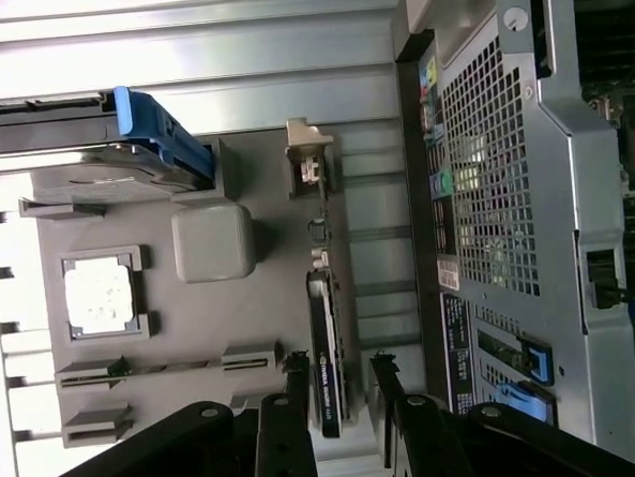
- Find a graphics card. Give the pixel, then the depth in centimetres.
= x=327, y=359, 22.6 cm
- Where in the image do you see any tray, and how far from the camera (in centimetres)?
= x=266, y=303, 29.9 cm
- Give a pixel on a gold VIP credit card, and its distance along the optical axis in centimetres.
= Not in frame
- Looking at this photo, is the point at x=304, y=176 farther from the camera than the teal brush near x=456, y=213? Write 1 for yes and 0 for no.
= Not visible
